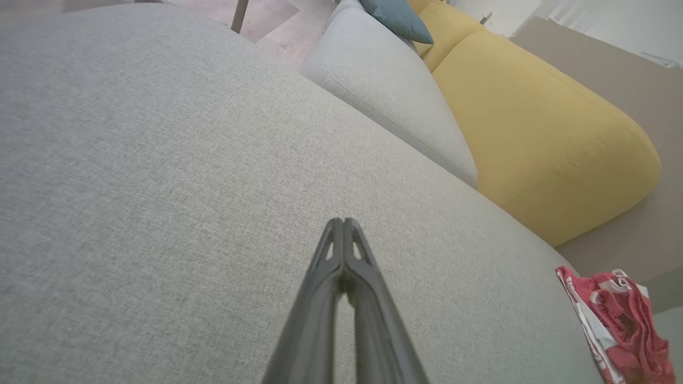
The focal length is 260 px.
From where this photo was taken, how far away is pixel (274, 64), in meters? 0.375 m
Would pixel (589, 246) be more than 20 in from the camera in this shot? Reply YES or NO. YES
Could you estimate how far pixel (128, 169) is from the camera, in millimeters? 164 mm
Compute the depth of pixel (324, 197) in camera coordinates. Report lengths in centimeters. 24.3 cm
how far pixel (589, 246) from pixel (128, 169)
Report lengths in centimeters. 105.5 cm
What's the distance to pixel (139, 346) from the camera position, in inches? 4.9 in
